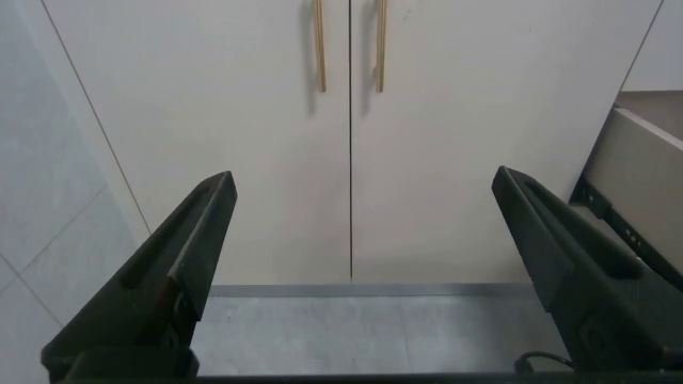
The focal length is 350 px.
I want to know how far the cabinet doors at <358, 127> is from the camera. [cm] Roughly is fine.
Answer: 55
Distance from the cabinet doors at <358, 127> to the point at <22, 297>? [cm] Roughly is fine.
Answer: 53
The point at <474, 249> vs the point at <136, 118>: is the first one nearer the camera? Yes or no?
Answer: No.
